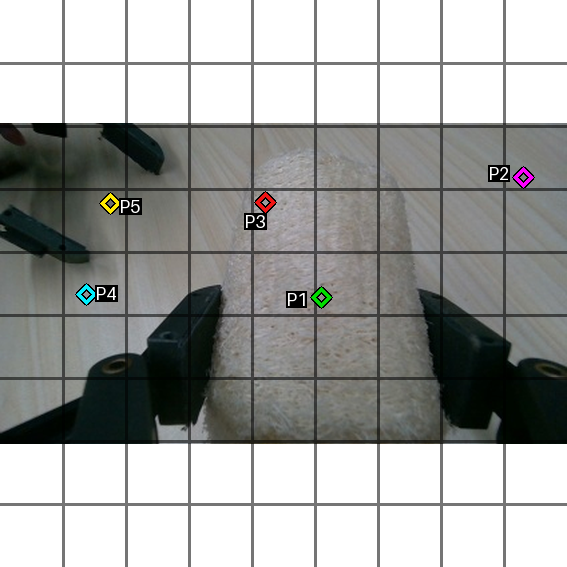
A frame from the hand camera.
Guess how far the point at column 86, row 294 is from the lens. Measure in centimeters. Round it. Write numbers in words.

Seventeen centimetres

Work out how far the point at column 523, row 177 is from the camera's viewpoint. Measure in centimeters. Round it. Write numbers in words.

Eighteen centimetres

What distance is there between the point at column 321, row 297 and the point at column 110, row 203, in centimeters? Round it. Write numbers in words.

Twenty-one centimetres

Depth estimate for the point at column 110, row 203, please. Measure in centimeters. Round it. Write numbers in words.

Twenty-one centimetres

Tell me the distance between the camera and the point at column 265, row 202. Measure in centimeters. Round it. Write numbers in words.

Seven centimetres

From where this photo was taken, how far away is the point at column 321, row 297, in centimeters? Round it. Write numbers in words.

Six centimetres

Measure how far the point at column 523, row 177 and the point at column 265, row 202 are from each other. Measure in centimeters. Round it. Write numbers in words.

Twenty centimetres

